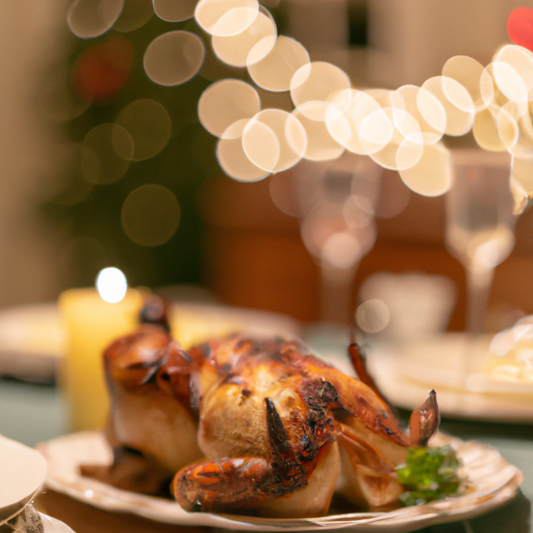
[request] How long is it, the pillar candle?
[reply] 0.136 m
[request] Determine the physical width of the pillar candle.
[reply] 0.065 m
[request] Quick check: width of the blurred wine glass near column 480, row 224?
[reply] 0.072 m
[request] Let me know the depth of the blurred wine glass near column 480, row 224.
[reply] 0.964 m
[request] Would the green herb garnish go between two walls 0.03 m apart? Answer yes or no.
[reply] no
[request] Work out whether the roasted chicken near column 251, row 426 or the pillar candle is the more distant one.
[reply] the pillar candle
